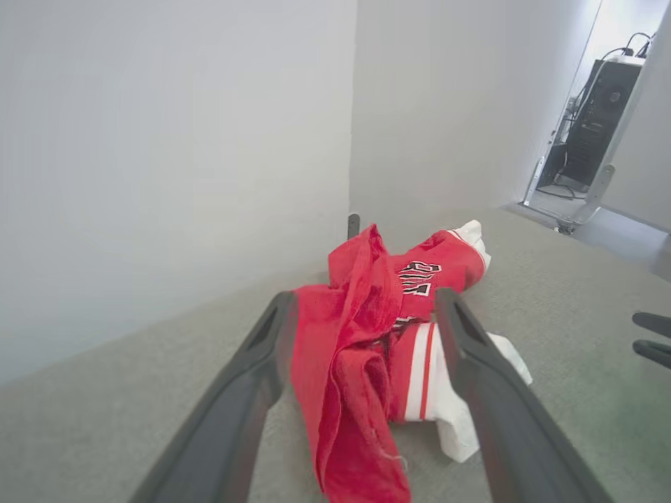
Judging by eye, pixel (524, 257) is 19 in from the camera.
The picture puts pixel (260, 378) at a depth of 3 in.
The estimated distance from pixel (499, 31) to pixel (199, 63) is 24 in.
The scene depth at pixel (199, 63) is 16 in.
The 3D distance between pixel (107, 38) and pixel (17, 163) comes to 6 in.
